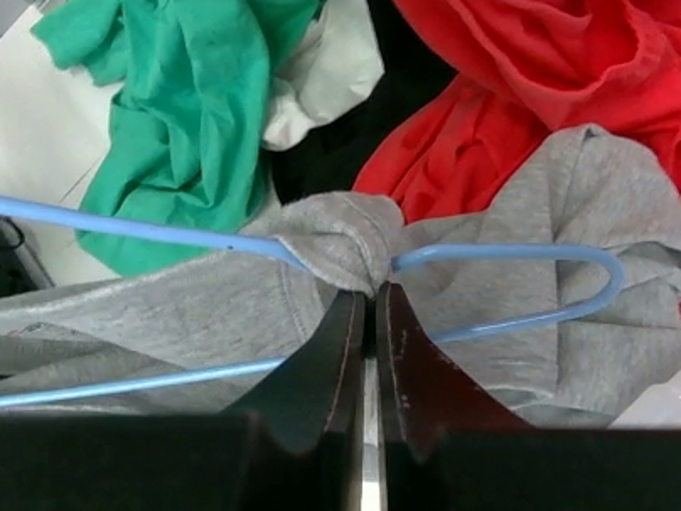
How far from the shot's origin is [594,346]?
30.0 centimetres

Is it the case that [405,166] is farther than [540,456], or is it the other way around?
[405,166]

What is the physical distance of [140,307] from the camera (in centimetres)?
17.8

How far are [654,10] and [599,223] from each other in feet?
0.555

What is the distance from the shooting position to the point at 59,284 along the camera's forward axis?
1.768ft

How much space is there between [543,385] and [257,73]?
259mm

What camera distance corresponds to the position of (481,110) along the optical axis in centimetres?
36.3

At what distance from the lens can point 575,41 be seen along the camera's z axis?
0.946 feet

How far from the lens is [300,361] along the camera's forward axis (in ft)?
0.326

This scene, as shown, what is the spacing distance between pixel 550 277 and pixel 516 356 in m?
0.037

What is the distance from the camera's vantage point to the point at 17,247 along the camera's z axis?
559 millimetres

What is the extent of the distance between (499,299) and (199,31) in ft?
0.827

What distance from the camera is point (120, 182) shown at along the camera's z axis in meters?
0.485

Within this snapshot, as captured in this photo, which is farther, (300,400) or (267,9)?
(267,9)

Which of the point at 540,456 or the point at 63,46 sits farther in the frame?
the point at 63,46

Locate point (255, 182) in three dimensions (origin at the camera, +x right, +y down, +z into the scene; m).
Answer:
(-0.059, -0.051, 0.459)

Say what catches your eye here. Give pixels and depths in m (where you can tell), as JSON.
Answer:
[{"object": "hanger", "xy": [509, 252]}, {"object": "knotted grey strap", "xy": [348, 235], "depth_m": 0.147}]

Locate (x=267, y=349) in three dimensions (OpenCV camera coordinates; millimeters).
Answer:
(-19, 25, 177)
